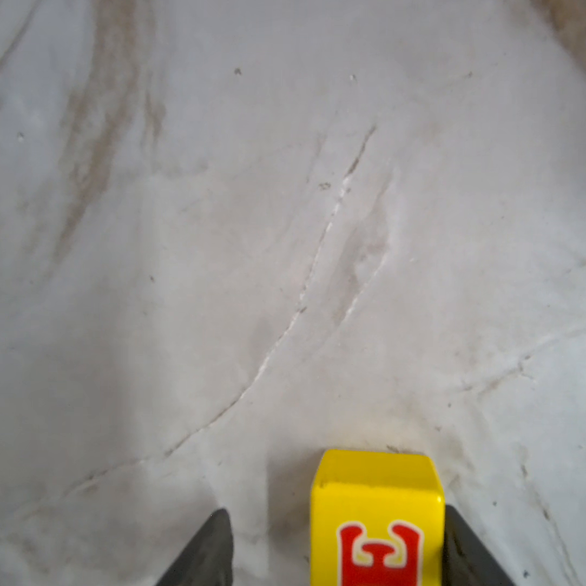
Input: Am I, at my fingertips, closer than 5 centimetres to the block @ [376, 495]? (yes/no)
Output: yes
